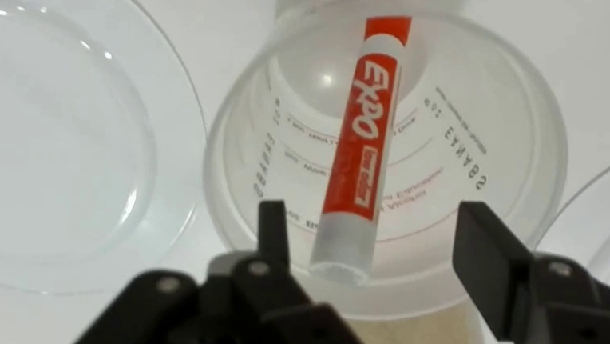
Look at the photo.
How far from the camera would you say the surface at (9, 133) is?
272 mm.
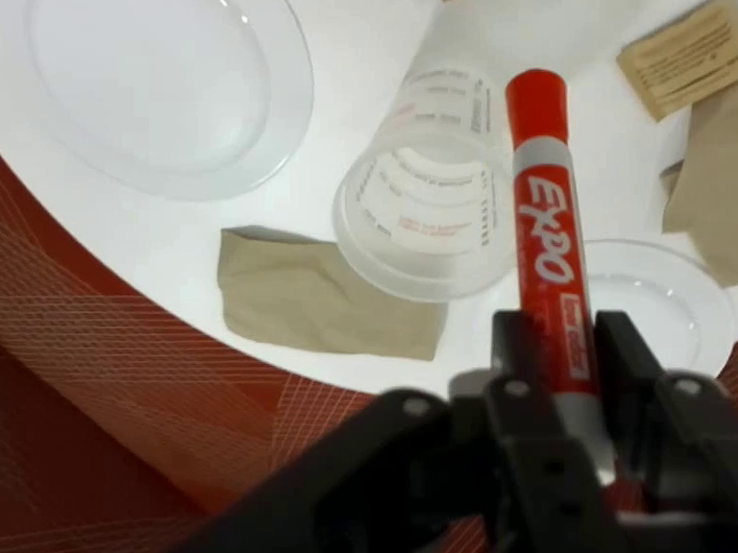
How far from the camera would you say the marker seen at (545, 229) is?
175 mm.
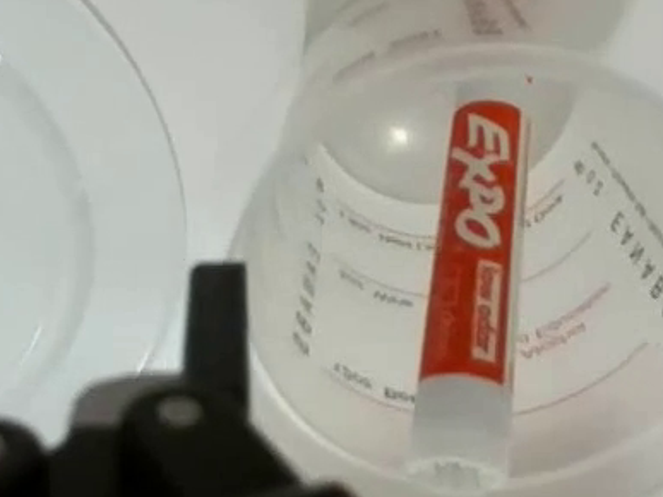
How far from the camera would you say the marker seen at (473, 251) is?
245 mm.
